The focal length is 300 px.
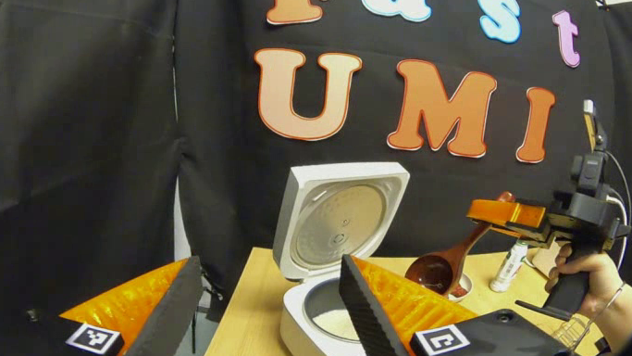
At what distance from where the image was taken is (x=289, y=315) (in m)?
0.465

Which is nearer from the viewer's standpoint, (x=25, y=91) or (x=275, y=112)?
(x=25, y=91)

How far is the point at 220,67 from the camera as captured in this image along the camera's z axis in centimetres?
85.2

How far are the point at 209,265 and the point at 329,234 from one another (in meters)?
0.804

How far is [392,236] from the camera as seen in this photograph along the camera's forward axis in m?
0.945

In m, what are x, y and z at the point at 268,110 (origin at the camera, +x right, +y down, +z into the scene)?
(-0.140, -0.228, 0.860)

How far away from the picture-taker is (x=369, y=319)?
111mm

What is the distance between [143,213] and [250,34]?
708 mm

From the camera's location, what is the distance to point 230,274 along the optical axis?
1138 millimetres

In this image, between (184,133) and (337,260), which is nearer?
(337,260)

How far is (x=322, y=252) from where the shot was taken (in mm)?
545

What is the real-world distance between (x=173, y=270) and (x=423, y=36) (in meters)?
0.901

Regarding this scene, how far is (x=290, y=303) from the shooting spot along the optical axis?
485 mm

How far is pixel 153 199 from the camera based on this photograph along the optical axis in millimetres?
816

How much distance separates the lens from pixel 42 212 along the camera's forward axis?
379mm

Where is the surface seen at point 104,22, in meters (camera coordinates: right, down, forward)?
(-0.482, -0.396, 0.460)

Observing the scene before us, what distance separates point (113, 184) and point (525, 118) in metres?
1.239

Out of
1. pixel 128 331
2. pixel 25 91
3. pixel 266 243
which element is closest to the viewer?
pixel 128 331

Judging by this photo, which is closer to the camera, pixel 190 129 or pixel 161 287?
pixel 161 287

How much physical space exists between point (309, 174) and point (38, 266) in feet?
1.860

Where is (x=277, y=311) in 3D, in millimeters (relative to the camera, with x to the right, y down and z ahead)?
(-77, 355, 620)

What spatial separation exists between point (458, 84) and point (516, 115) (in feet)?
0.815

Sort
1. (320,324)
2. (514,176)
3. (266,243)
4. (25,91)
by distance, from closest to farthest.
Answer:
(25,91) → (320,324) → (514,176) → (266,243)
